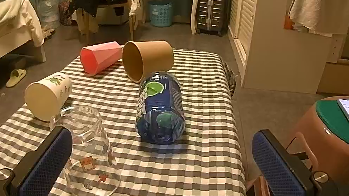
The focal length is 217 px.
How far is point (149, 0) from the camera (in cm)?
271.8
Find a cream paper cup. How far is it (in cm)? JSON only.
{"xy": [46, 95], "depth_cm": 30.9}
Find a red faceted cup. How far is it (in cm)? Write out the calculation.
Location: (98, 57)
Edge pixels: (99, 44), (105, 69)
Size in the image = sqrt((105 - 99)**2 + (69 - 44)**2) = 26 px
True size ~ 6.1 cm
Depth = focal length * true size / size in the image = 217 * 6.1 / 26 = 50.9 cm
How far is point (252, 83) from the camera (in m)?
1.377
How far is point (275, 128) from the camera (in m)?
1.028
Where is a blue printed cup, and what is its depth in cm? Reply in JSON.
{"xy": [161, 109], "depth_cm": 27.2}
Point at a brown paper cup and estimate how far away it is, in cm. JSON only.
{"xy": [147, 59], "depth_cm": 42.7}
